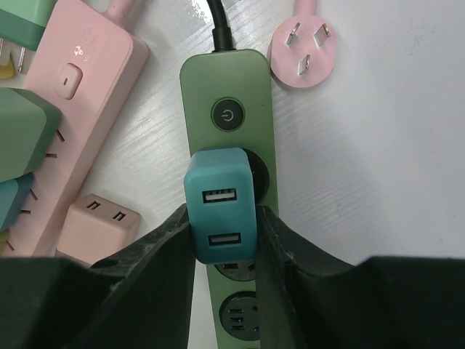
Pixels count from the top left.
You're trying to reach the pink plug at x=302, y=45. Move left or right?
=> right
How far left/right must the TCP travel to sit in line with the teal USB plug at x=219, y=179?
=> left 0.2 cm
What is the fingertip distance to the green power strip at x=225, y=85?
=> 6.2 cm
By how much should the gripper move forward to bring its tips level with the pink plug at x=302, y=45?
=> 6.0 cm
